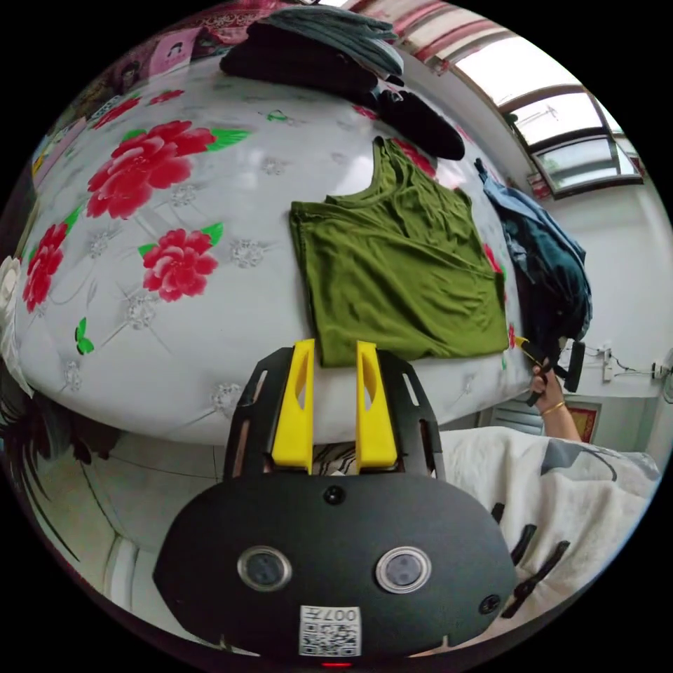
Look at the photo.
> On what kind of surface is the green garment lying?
The green garment is lying on a light-coloured surface decorated with red flowers.
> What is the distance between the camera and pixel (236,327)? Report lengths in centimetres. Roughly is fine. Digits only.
16
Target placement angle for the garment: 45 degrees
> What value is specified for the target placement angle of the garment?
The specified target placement angle is 45 degrees.
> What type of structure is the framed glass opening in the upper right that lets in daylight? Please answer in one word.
Window
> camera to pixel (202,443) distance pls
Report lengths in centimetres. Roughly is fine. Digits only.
15
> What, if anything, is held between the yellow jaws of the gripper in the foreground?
The gripper in the foreground is not holding anything between its yellow jaws.
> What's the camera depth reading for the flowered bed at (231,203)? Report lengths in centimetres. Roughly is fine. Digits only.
16
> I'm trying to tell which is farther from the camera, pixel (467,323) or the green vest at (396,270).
pixel (467,323)
